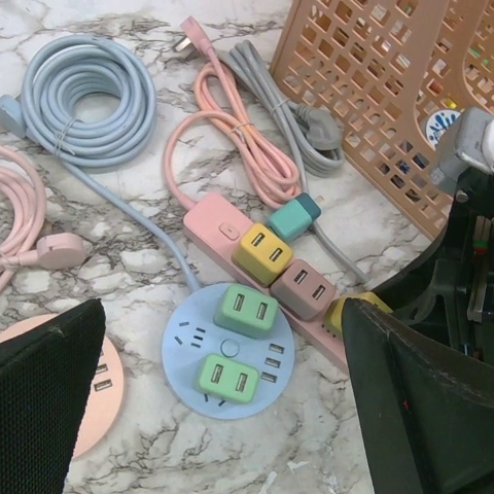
Question: width of the teal plug at x=226, y=381?
Answer: ~2.6 cm.

Question: Estimate depth: the pink power strip at x=217, y=223.
Answer: ~39.0 cm.

Question: Along whichever side is longest, how long is the teal plug at x=226, y=381?
Answer: ~4.0 cm.

Question: Need depth of the teal plug at x=226, y=381 from the camera.
Answer: ~30.4 cm.

